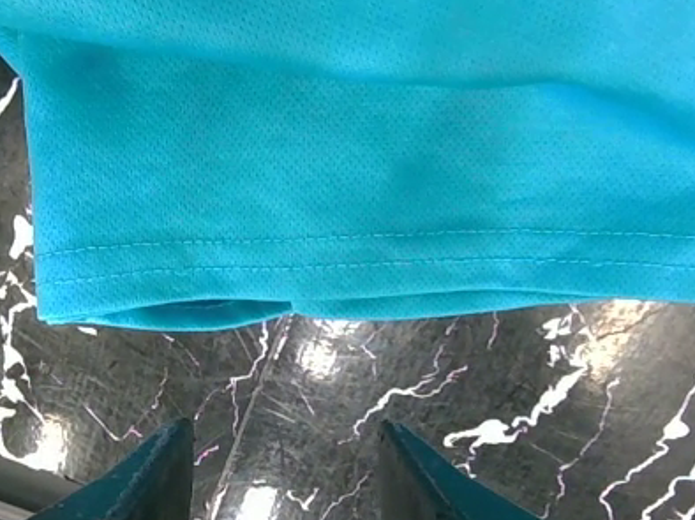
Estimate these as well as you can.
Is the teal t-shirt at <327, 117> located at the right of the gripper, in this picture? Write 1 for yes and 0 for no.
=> 1
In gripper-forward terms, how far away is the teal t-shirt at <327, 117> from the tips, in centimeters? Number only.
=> 7.1
